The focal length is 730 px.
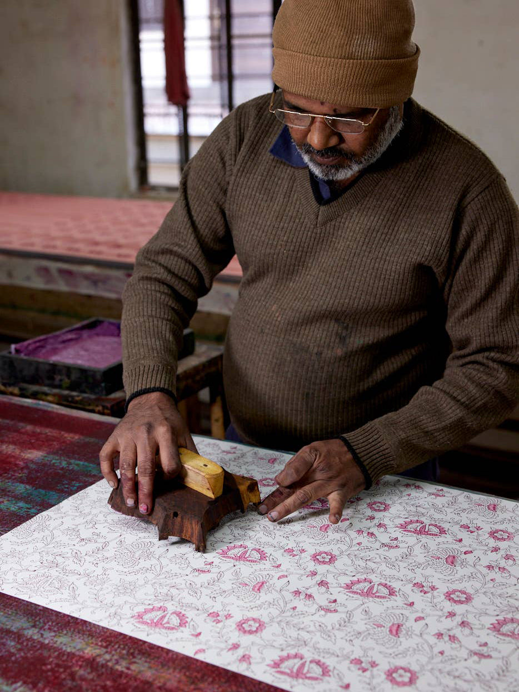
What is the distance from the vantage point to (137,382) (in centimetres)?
139

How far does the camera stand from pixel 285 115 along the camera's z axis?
1.37 meters

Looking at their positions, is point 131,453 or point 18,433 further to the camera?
point 18,433

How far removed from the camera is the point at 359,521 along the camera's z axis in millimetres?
1205

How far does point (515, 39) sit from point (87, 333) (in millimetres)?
2419

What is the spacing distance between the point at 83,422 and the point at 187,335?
0.65m

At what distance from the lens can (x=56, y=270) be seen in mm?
3594

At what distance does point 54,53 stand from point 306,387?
6142 millimetres

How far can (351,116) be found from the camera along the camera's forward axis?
132cm

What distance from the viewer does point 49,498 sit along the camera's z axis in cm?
127

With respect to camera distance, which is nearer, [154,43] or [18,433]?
[18,433]

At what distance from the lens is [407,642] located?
91cm

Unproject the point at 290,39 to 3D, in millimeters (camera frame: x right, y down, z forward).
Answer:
(56, -554, 1313)

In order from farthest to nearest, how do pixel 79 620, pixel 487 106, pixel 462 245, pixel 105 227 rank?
1. pixel 105 227
2. pixel 487 106
3. pixel 462 245
4. pixel 79 620

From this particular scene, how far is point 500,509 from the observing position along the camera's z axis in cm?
125

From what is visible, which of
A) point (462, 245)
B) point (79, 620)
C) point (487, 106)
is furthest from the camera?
point (487, 106)

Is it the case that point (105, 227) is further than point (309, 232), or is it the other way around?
point (105, 227)

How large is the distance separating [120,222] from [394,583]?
4.14 meters

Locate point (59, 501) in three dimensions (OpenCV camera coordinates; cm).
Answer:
(-35, 27, 126)

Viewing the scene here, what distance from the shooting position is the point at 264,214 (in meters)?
1.52

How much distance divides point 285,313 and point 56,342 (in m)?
0.93

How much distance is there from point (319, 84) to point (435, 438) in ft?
2.20

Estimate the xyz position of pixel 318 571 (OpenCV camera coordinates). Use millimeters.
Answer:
(86, 330, 1060)
